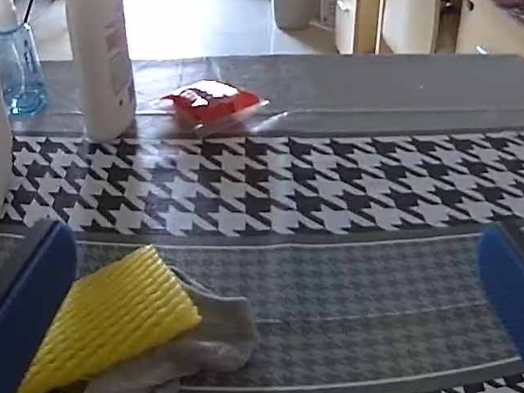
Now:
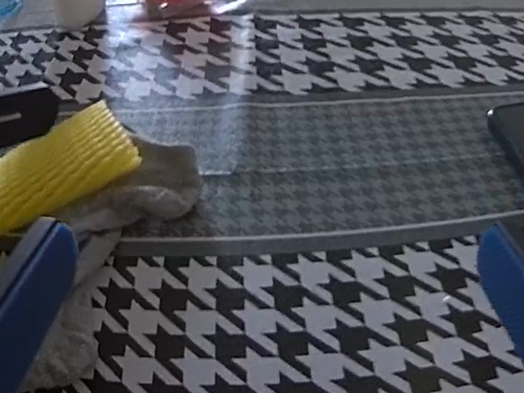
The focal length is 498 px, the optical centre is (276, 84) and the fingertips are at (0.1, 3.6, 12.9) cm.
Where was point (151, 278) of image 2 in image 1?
out of view
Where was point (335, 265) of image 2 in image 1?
out of view
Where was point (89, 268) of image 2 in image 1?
out of view
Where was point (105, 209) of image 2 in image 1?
[166, 362]
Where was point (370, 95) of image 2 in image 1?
[407, 235]
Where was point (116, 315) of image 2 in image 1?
out of view
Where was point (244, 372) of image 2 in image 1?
out of view
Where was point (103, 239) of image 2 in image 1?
[166, 391]
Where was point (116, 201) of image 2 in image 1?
[177, 355]
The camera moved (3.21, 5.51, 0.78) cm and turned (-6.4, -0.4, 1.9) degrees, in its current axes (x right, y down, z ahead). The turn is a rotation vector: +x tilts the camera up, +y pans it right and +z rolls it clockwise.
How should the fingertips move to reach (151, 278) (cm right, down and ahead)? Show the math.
Match in image 1: out of view, so can't triangulate
Depth ≈ 20.2 cm
Right of the camera ≈ -5.5 cm
Down from the camera ≈ 8.5 cm
From the fingertips = (right, down, depth) - fingertips = (-5.5, 8.5, 20.2) - (0.1, 3.6, 12.9) = (-5.6, 4.9, 7.3) cm
If I closed now, would that point be between the fingertips? no
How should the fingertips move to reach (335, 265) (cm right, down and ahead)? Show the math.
Match in image 1: out of view, so can't triangulate
Depth ≈ 20.7 cm
Right of the camera ≈ 2.6 cm
Down from the camera ≈ 7.9 cm
From the fingertips = (right, down, depth) - fingertips = (2.6, 7.9, 20.7) - (0.1, 3.6, 12.9) = (2.5, 4.3, 7.8) cm
If I closed now, would that point be between the fingertips? no
